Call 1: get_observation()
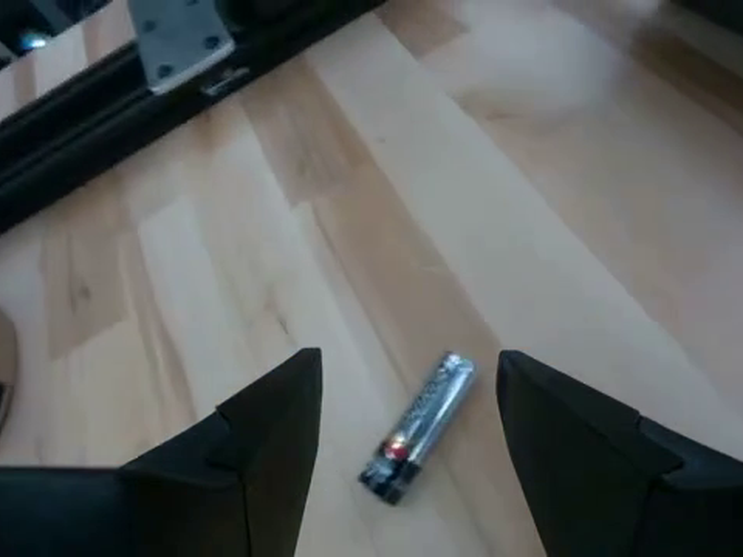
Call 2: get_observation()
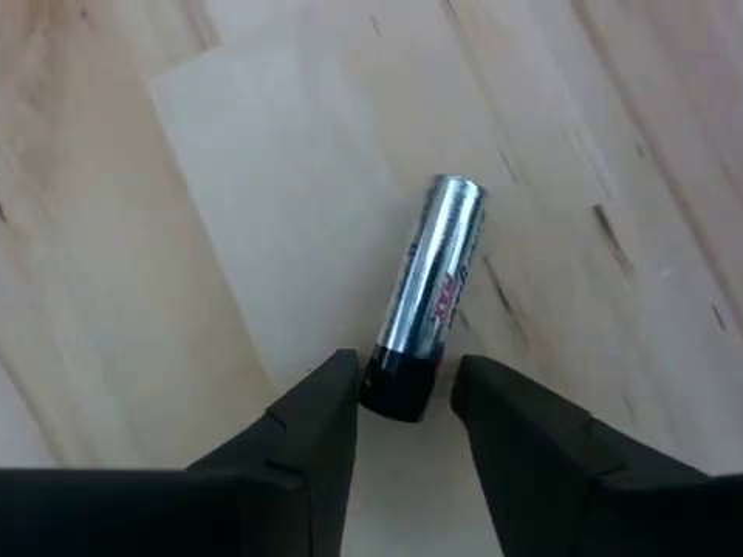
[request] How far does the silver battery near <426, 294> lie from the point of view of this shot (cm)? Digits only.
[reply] 9.5
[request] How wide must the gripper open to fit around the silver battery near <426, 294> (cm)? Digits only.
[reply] 1.2
